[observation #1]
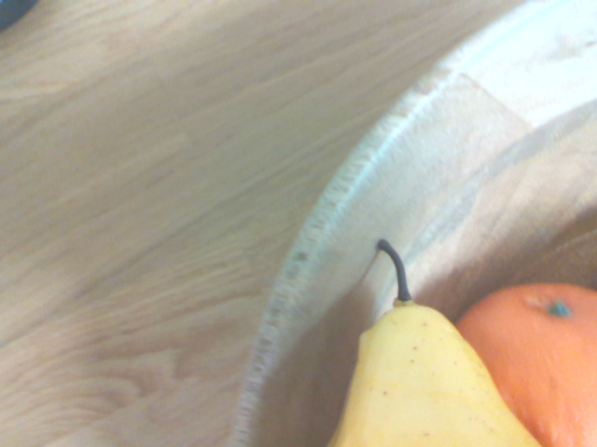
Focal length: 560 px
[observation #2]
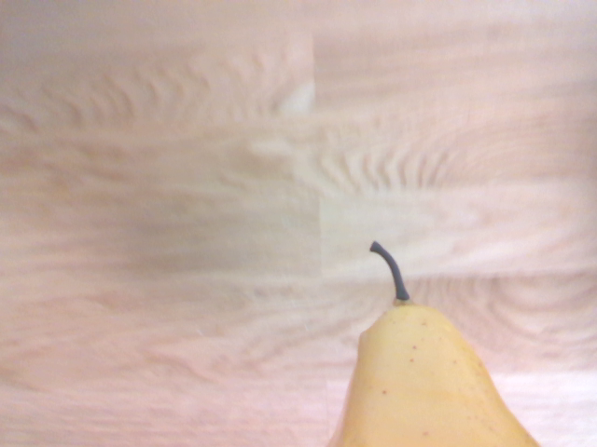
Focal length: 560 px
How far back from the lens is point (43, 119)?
35 cm.
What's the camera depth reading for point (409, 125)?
32 cm.
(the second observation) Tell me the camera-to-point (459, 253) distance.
31 cm.
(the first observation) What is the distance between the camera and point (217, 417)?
27 cm.
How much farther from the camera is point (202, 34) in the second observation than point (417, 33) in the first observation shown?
6 cm.
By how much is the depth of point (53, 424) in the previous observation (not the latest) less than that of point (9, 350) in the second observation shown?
9 cm.
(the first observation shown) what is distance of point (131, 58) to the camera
28 cm.
